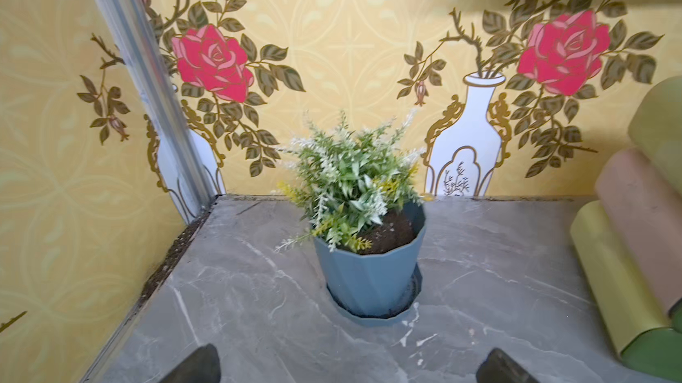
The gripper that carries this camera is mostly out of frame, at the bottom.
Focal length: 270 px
(1) How far across, left or right, is the potted plant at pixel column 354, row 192 from the jaws in mm?
Solution: 10 mm to the right
(2) Need depth of the potted plant from the camera. I need it in mm.
Solution: around 261 mm
